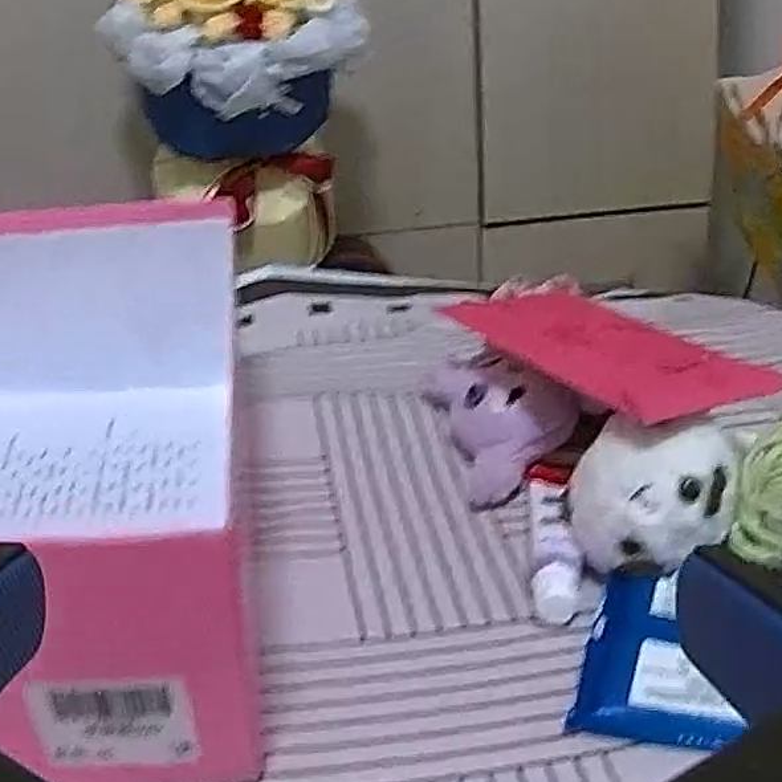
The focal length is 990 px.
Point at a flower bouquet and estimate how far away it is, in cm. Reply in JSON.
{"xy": [232, 45], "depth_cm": 88.6}
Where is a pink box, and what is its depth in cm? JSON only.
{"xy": [33, 374], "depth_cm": 52.5}
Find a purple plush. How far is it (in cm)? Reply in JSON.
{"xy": [512, 416], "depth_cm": 45.8}
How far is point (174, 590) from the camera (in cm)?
26.1
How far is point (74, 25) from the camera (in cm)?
110.8
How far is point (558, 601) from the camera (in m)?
0.366
